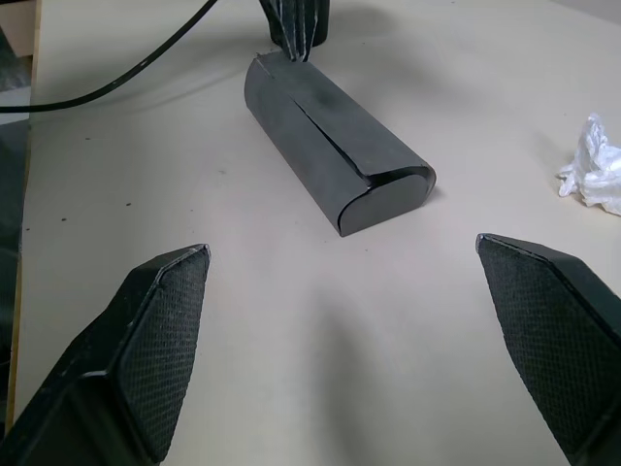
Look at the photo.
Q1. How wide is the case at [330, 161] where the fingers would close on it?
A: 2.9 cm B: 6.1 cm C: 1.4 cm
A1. B

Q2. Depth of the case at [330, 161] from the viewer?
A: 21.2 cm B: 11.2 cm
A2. A

